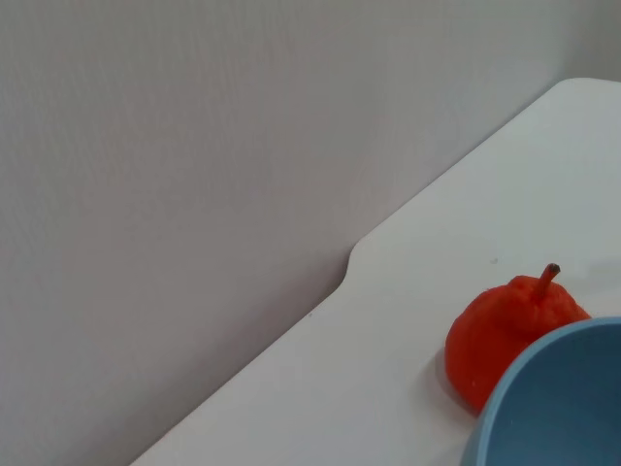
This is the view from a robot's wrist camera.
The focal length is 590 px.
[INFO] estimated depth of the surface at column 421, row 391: 34.8 centimeters.
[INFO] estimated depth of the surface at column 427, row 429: 32.6 centimeters.
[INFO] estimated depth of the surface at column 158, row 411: 37.3 centimeters.
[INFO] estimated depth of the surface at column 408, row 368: 36.4 centimeters.
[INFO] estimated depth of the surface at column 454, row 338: 33.2 centimeters.
